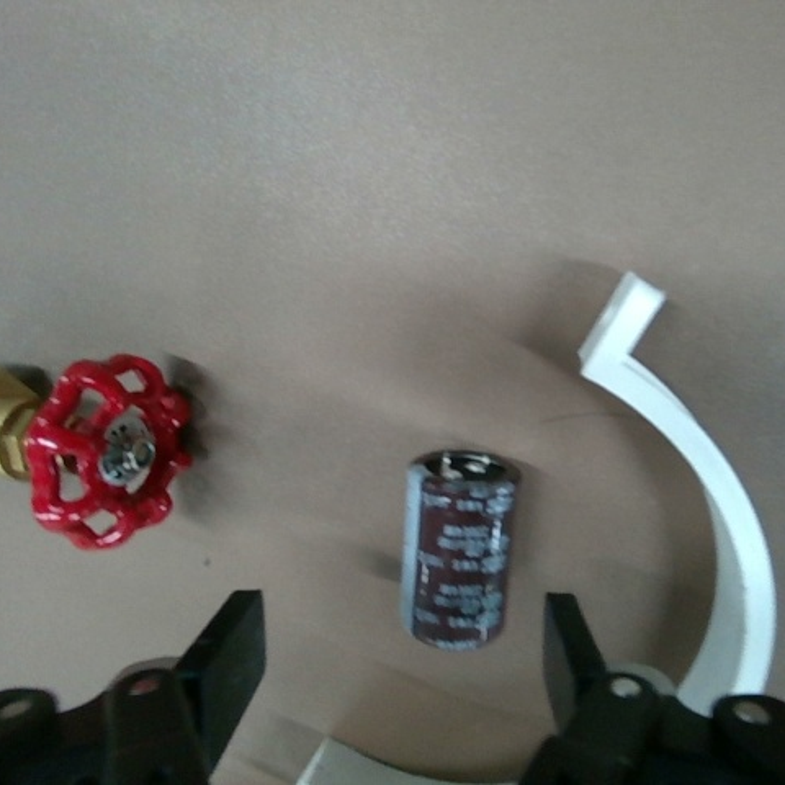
Prompt: Which half of the photo would a careless crop have to discard to lose the red valve handle, left or right?
Response: left

Prompt: Seen through the front of a slide of this image, which side holds the white curved bracket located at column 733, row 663, right or left?
Response: right

Prompt: If the picture were mirrored horizontally, on which side of the dark cylindrical capacitor would the white curved bracket show up, right or left?
Response: left

Prompt: If the image were flipped left-to-right, on which side of the red valve handle would the dark cylindrical capacitor be, left or right?
Response: left

